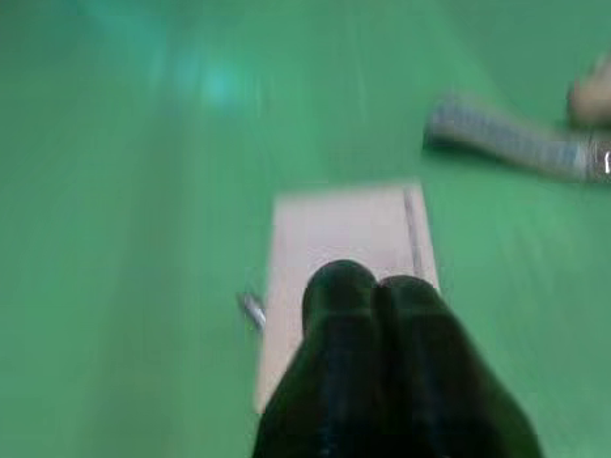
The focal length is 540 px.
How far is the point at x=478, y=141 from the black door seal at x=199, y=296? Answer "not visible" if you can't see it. not visible
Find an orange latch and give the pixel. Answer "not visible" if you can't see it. not visible
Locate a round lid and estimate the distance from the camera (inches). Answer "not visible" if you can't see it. not visible
What depth would a depth sensor at the camera report for the point at x=42, y=405? 6.6 inches
Give the pixel coordinates of a white card. Answer "not visible" if you can't see it. x=343, y=225
